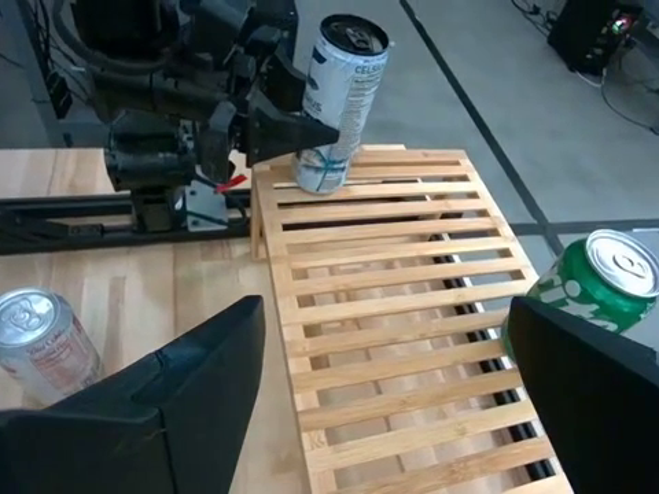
Prompt: I need to know: is the surface at 613,66 over 100 centimetres from the camera?
Response: yes

Prompt: Is it the surface at 100,177 or the surface at 424,43 that's farther from the camera? Use a full sentence.
Response: Comparing the surface at 424,43 and the surface at 100,177, the more distant object is the surface at 424,43.

Prompt: Which of the surface at 466,78 and the surface at 278,39 is at the front, depth-wise? Use a full sentence.
Response: Of the surface at 466,78 and the surface at 278,39, the camera is closer to the surface at 278,39.

